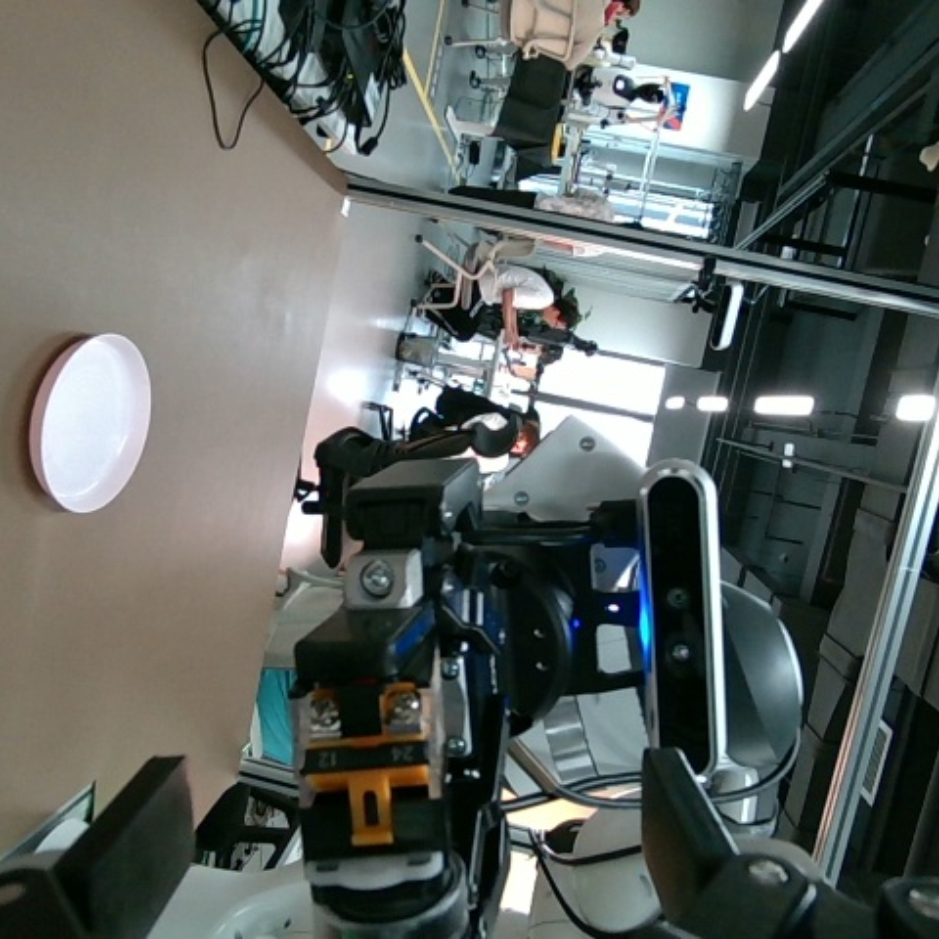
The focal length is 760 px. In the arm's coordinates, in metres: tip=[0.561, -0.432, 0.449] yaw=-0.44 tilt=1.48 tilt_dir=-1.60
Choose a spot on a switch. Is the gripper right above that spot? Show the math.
Switch: pixel (362, 773)
Going straight down, the gripper lands: left of the picture
Offset right in the picture ≈ -0.007 m, after correcting for the viewing angle (in raw pixels, the point is right of the landing spot)
Offset up in the picture ≈ -0.028 m
Picture right, in the arm's axes = (cos(yaw), sin(yaw)) = (cos(-0.44), sin(-0.44)) = (0.905, -0.426)
Picture up, in the arm's axes = (-sin(yaw), cos(yaw)) = (0.426, 0.905)
Move = offset right · picture right + offset up · picture up = -0.007 · (0.905, -0.426) + (-0.028) · (0.426, 0.905) = (-0.018, -0.022) m
Goal = tip + move = (0.561, -0.432) + (-0.018, -0.022) = (0.543, -0.454) m
Distance to move = √((-0.018)² + (-0.022)²) = 0.028 m
Lined up (within 0.02 m)? 0.028 ≥ 0.02, so no
